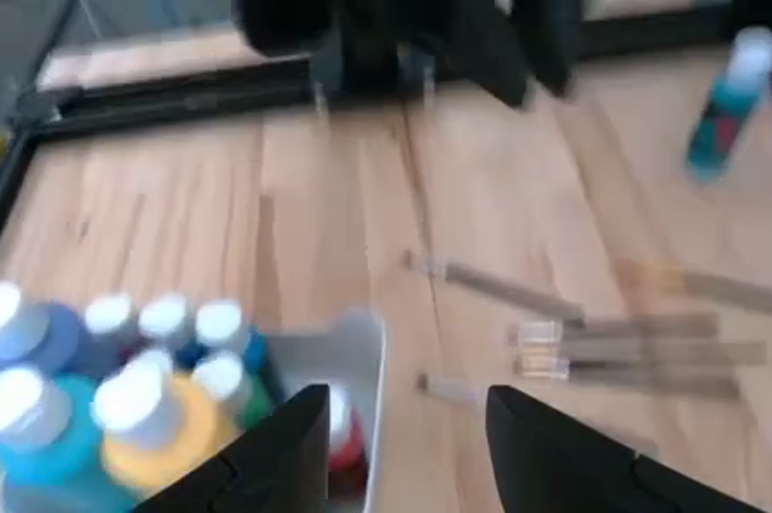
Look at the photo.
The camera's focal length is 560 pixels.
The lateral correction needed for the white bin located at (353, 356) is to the left.
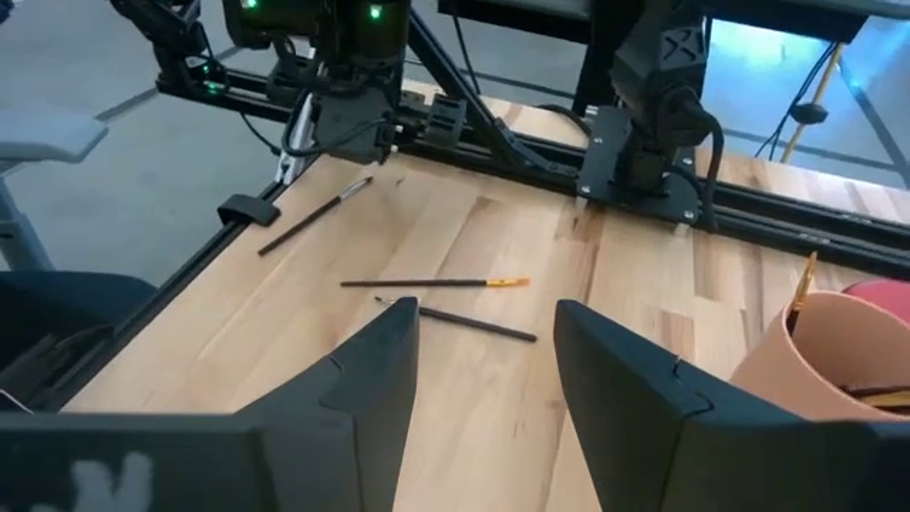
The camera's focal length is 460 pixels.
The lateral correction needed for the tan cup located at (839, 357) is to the right.
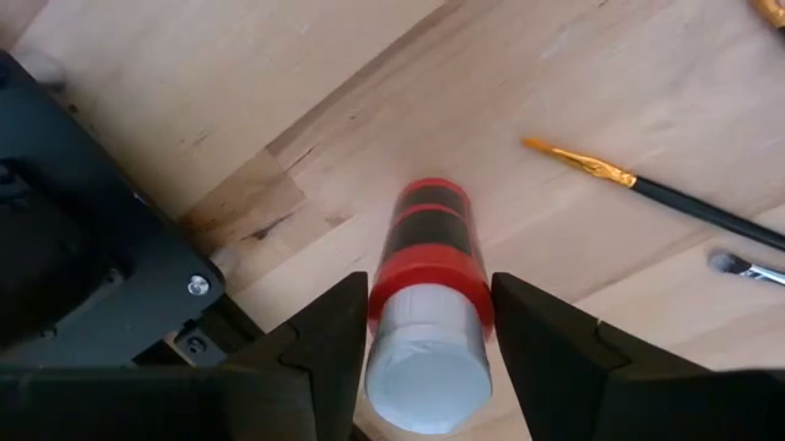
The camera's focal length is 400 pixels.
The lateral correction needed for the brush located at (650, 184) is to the right.
